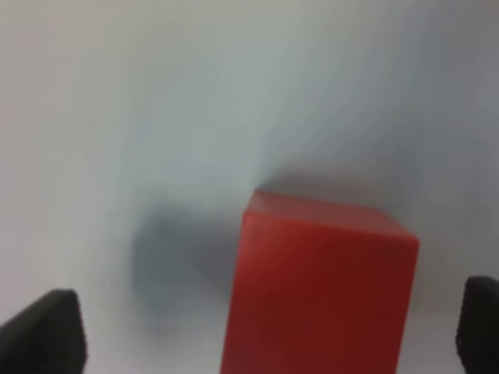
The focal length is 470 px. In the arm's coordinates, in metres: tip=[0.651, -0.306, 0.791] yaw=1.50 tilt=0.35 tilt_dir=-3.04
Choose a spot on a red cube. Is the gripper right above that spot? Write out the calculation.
Red cube: at (320, 289)
Where the gripper would land: (261, 305)
Error right in the picture: about 0.013 m
Error up in the picture: about 0.008 m
Picture right, in the arm's axes = (cos(yaw), sin(yaw)) = (cos(1.50), sin(1.50)) = (0.071, 0.997)
Picture up, in the arm's axes = (-sin(yaw), cos(yaw)) = (-0.997, 0.071)
Move = error right * picture right + error up * picture up = 0.013 * (0.071, 0.997) + 0.008 * (-0.997, 0.071) = (-0.007, 0.014) m
Goal = tip + move = (0.651, -0.306) + (-0.007, 0.014) = (0.644, -0.292) m
Length of the move = sqrt((-0.007)^2 + 0.014^2) = 0.016 m
Lined up (within 0.02 m)? 0.016 < 0.02, so yes
